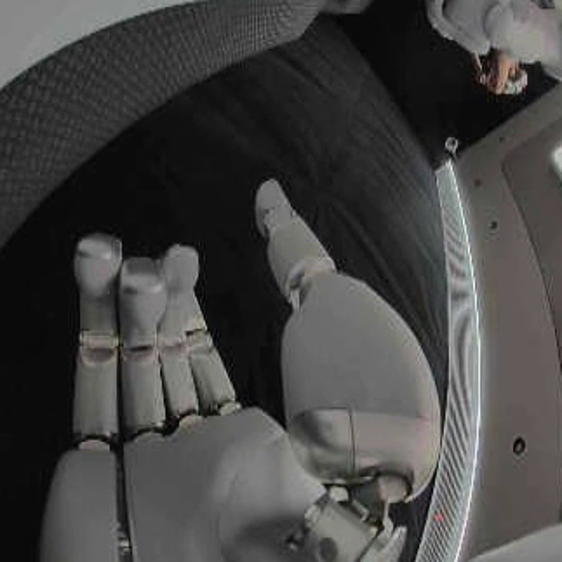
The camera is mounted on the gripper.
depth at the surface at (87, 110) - 5 inches
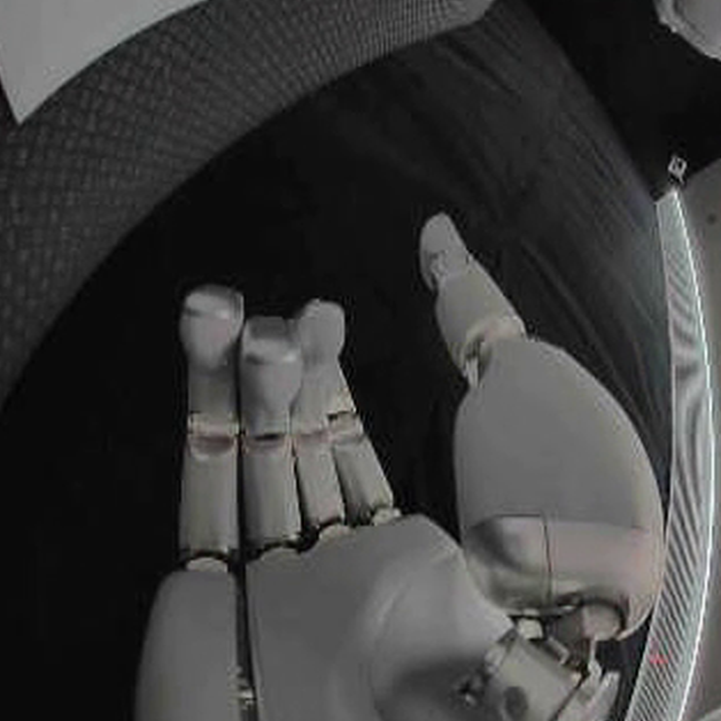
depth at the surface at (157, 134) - 6 inches
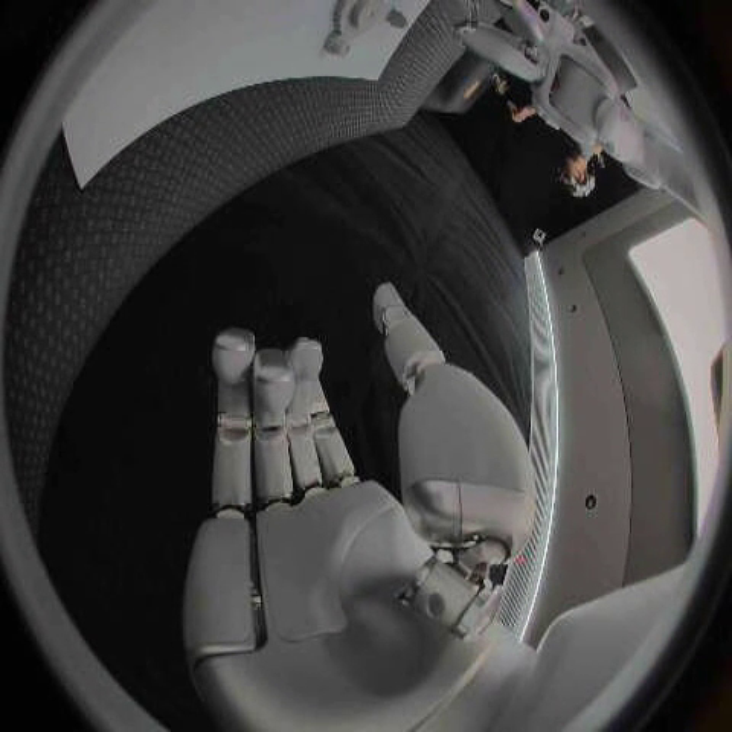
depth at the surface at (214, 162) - 5 inches
